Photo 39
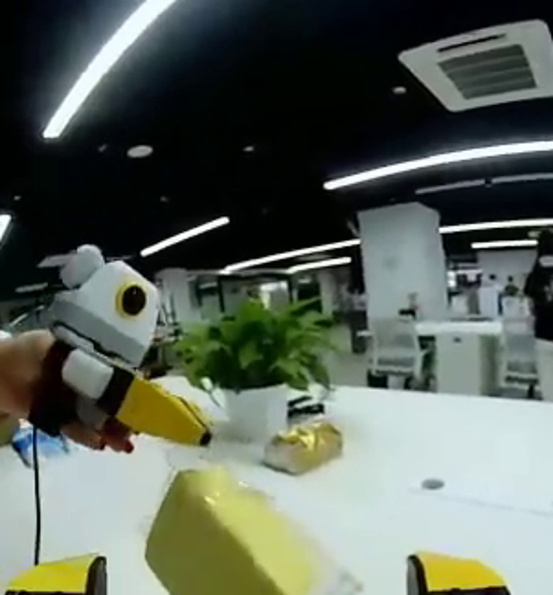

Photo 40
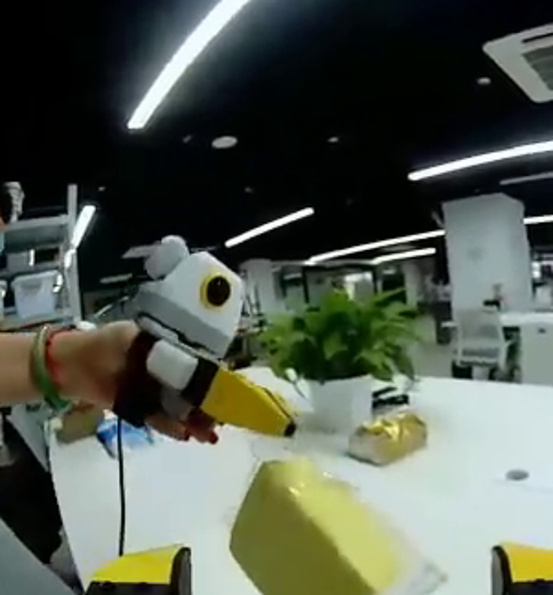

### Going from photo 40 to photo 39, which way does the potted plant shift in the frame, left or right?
left

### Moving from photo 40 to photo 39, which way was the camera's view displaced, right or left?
right

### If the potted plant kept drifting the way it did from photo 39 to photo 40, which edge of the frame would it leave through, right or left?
right

